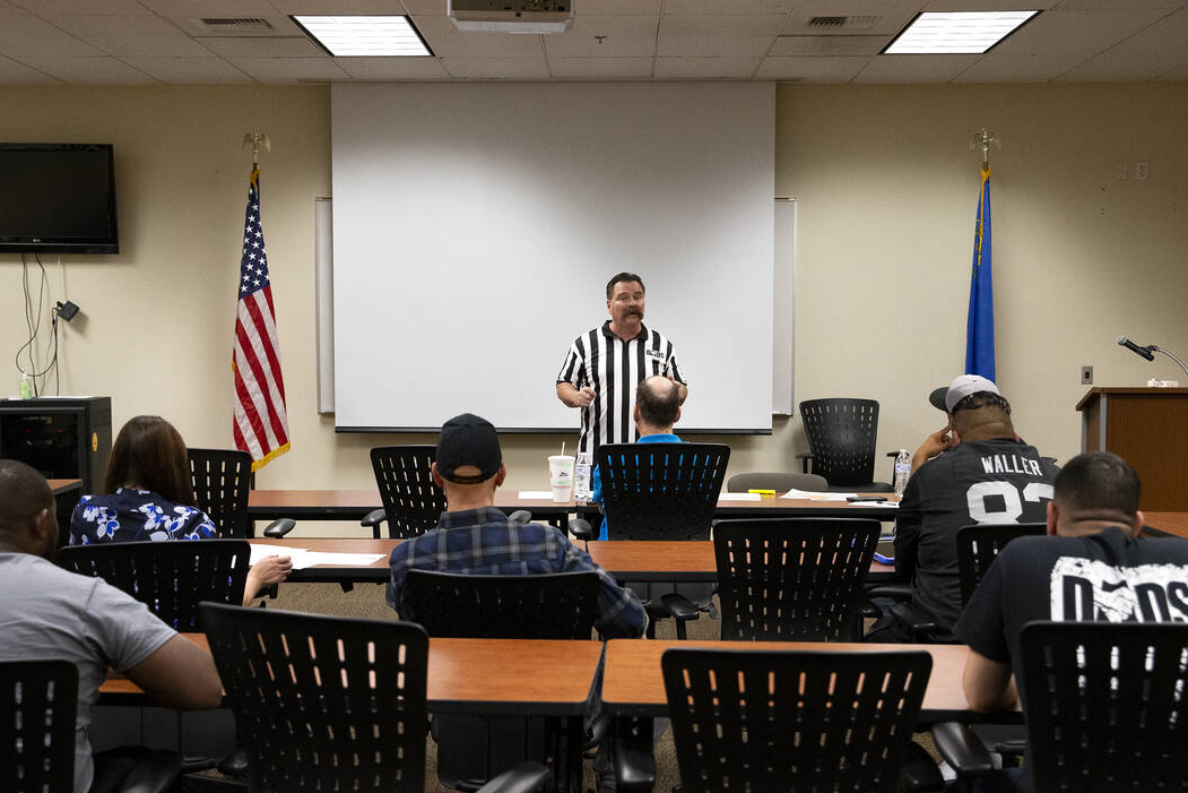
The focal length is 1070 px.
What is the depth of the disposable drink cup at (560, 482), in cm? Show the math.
Endpoints: (562, 455), (562, 503)
Actual size ~ 21.2 cm
Size in pixels = 503 - 455 = 48 px
Depth = focal length * actual size / size in pixels = 1070 * 21.2 / 48 = 472.6 cm
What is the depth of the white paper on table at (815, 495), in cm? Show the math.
Endpoints: (784, 493), (849, 498)
Actual size ~ 31.3 cm
Size in pixels = sqrt((849 - 784)**2 + (498 - 493)**2) = 65 px
Depth = focal length * actual size / size in pixels = 1070 * 31.3 / 65 = 515.2 cm
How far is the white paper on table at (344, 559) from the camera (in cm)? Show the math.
Endpoints: (292, 558), (386, 558)
Actual size ~ 30.1 cm
Size in pixels = 386 - 292 = 94 px
Depth = focal length * actual size / size in pixels = 1070 * 30.1 / 94 = 342.6 cm
